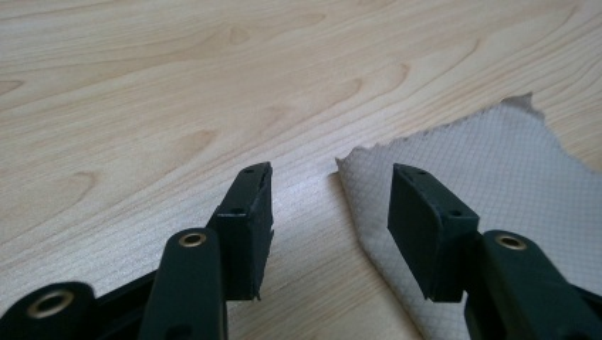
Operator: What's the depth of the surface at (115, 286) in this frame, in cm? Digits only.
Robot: 10.5
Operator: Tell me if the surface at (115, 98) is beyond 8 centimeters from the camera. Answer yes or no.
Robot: Yes
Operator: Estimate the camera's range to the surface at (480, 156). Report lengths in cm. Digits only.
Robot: 15.2
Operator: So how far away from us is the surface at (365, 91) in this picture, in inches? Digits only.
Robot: 6.5
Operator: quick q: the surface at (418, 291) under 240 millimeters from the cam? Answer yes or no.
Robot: Yes
